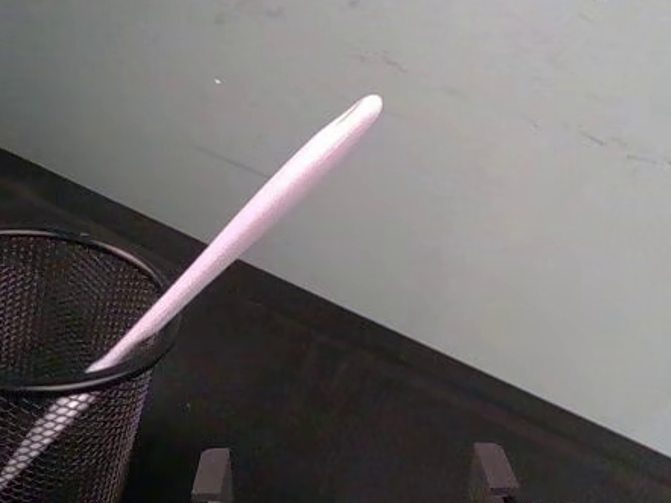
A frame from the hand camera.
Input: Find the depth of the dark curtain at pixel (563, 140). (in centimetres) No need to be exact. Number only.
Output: not visible
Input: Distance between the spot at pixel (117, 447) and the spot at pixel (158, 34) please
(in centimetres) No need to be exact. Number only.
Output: 64
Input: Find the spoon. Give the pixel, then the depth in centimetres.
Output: (237, 237), 19cm
